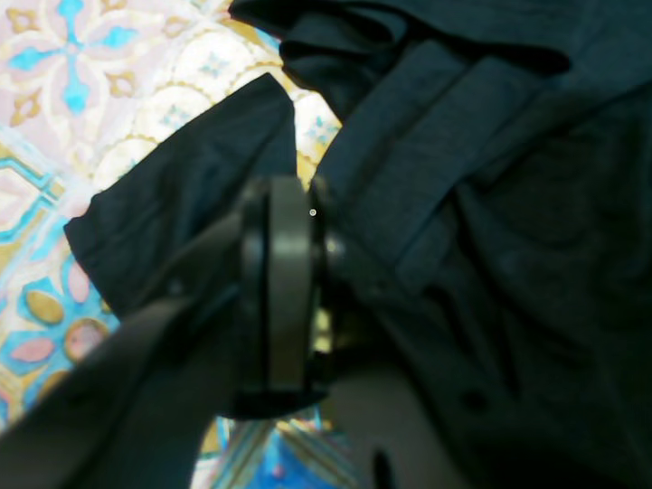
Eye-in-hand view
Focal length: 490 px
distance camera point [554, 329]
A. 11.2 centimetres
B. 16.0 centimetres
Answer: B.
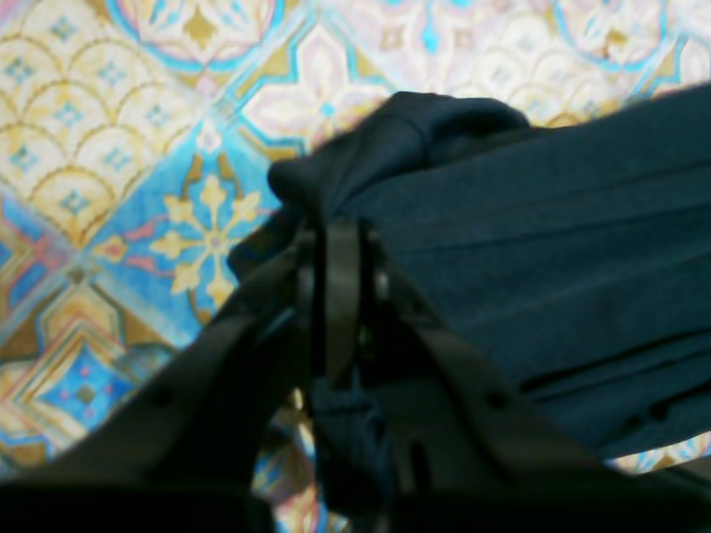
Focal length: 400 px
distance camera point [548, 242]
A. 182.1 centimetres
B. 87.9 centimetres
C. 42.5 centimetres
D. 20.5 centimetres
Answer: D.
